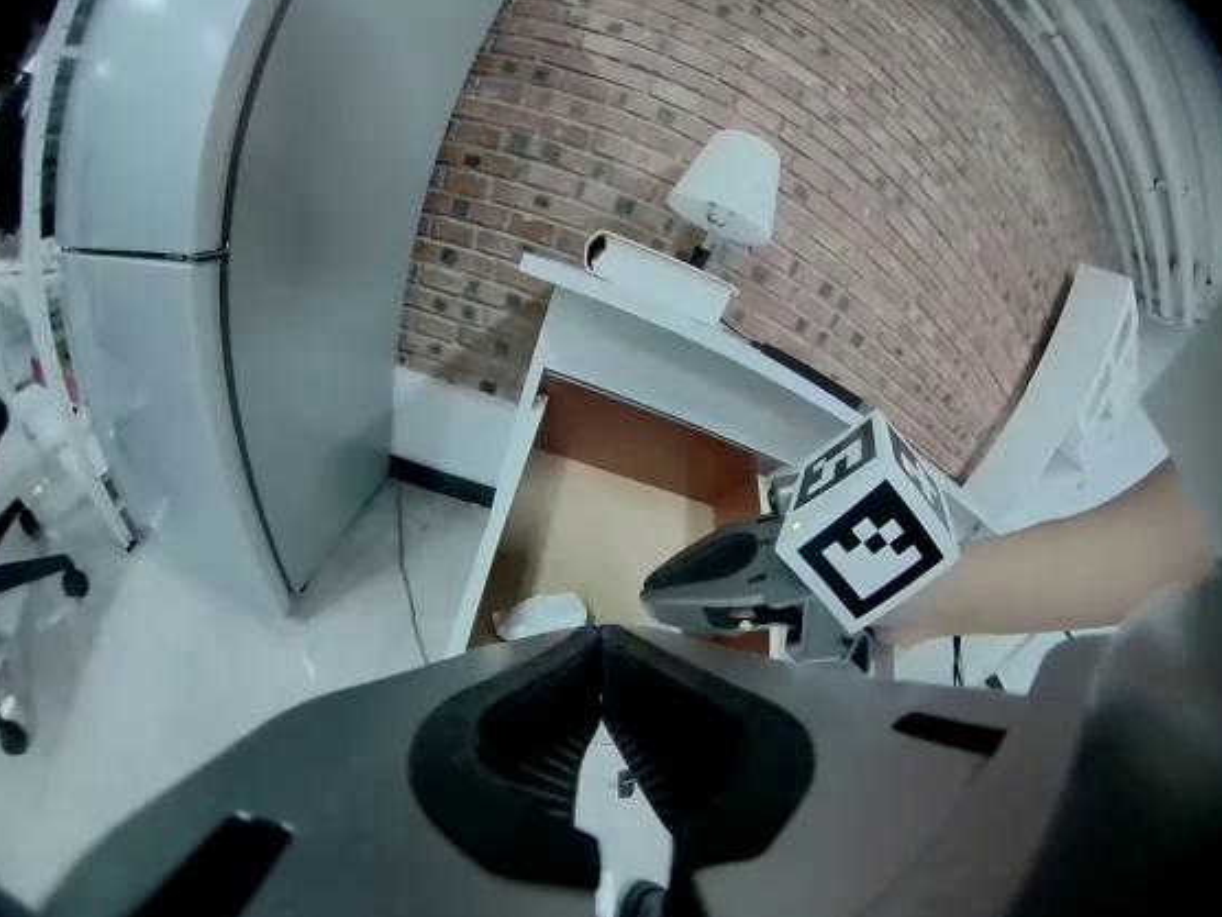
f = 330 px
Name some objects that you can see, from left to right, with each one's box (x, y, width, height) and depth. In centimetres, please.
1. white nightstand: [446, 255, 413, 398]; 37.5 cm
2. white table lamp: [668, 130, 112, 138]; 44.4 cm

